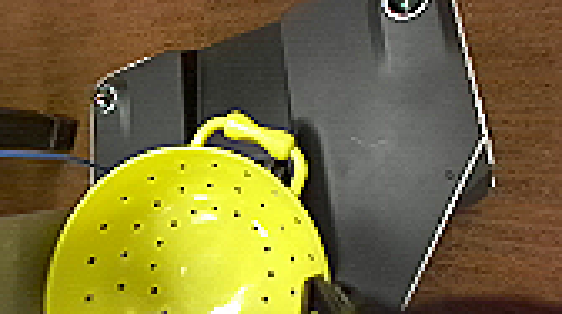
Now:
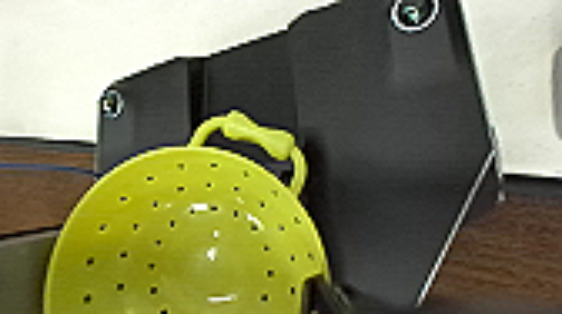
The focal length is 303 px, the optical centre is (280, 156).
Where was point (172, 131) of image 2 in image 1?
[167, 125]
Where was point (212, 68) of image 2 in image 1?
[205, 61]
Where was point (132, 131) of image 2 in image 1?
[127, 125]
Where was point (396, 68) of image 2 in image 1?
[388, 58]
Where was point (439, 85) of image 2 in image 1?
[431, 75]
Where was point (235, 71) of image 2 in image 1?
[229, 64]
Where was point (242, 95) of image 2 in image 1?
[236, 88]
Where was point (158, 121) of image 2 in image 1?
[153, 115]
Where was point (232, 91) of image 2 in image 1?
[226, 84]
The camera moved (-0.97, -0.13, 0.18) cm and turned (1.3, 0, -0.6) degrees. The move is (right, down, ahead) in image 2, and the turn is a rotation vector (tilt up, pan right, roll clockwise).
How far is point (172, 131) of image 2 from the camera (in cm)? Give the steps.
Match in image 1: (167, 125)
Lens distortion: small
With the camera's turn undone = (167, 125) rotated by (-1.3, 0, 0.6) degrees = (168, 131)
Disparity in x = 168 - 172 = -4 px, too small to triangulate
Depth by eye ≈ 52.2 cm
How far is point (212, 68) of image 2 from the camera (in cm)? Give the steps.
Match in image 1: (205, 61)
Lens distortion: small
With the camera's turn undone = (205, 61) rotated by (-1.3, 0, 0.6) degrees = (206, 68)
Disparity in x = 206 - 212 = -6 px, too small to triangulate
Depth by eye ≈ 56.1 cm
